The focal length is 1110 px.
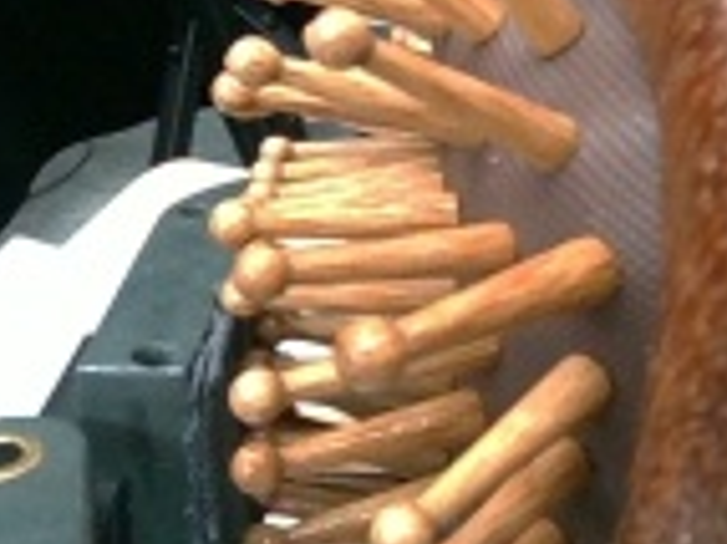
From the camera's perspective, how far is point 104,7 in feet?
5.204

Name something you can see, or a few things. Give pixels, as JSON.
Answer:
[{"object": "brush", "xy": [653, 302]}]

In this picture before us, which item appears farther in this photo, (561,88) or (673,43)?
(561,88)

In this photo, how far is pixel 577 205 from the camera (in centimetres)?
8.7

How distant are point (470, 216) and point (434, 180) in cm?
1.2

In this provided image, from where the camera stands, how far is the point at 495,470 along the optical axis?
0.083 m

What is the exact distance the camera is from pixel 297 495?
9.4 centimetres

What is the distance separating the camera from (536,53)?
9.1 centimetres

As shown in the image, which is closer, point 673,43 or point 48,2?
point 673,43

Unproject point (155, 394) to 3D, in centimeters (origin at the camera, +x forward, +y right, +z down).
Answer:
(8.4, -1.5, 0.9)

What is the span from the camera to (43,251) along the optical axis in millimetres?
548

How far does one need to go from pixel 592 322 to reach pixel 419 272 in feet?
0.051

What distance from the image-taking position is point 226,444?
3.49 inches

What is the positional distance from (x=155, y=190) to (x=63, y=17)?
1048mm

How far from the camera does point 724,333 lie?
6.4cm

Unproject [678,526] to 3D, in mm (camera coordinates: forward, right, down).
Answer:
(68, 19, 15)

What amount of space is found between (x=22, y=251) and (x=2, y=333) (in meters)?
0.062
